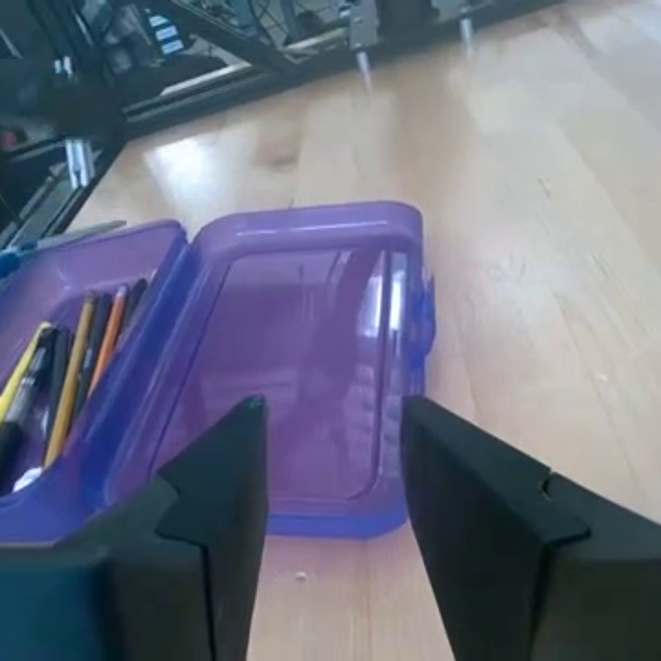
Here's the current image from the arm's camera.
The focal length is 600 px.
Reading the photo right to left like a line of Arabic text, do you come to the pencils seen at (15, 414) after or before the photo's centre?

after

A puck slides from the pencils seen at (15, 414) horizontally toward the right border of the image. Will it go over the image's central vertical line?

yes

